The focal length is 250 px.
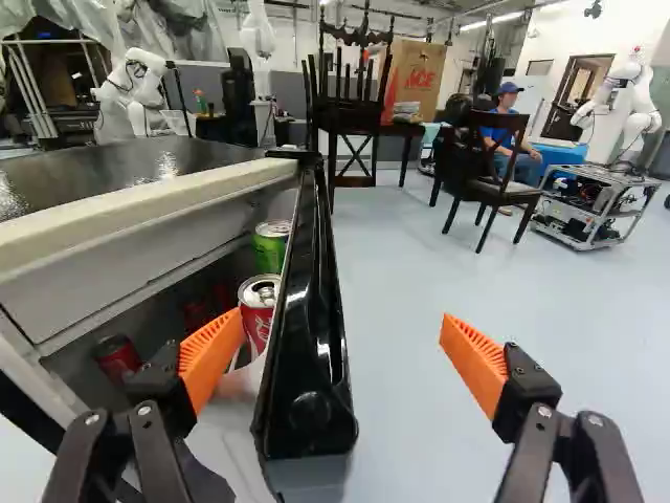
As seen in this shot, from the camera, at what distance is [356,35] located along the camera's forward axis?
5.822ft

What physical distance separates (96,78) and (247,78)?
10.178 feet

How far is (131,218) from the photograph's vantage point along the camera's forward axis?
24.2 centimetres

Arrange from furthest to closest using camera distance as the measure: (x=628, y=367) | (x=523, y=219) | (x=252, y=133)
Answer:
(x=252, y=133) > (x=523, y=219) > (x=628, y=367)

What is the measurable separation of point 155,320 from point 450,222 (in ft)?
6.767

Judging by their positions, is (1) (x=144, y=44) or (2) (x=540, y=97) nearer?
(1) (x=144, y=44)

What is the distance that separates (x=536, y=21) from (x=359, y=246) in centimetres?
701.5

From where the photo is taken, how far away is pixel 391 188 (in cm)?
310.6

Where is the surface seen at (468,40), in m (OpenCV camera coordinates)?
(2.900, -5.254, 5.758)

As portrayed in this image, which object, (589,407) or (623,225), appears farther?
(623,225)

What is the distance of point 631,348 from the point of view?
3.766 feet

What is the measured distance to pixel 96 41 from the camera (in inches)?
119.52

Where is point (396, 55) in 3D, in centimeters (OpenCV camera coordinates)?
(42.9, -175.9, 208.5)

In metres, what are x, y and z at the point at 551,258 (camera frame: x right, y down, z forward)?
(1.533, -0.034, 1.846)

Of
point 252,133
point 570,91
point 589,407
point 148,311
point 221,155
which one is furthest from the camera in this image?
point 570,91

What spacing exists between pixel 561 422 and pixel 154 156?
55.9 cm

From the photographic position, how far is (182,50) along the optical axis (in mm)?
2987

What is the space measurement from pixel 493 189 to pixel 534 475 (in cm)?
195.7

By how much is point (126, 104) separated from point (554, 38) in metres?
7.326

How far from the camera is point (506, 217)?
248.5 cm

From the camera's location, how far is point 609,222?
191.9 cm

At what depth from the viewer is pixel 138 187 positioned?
10.82 inches

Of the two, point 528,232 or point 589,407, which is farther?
point 528,232
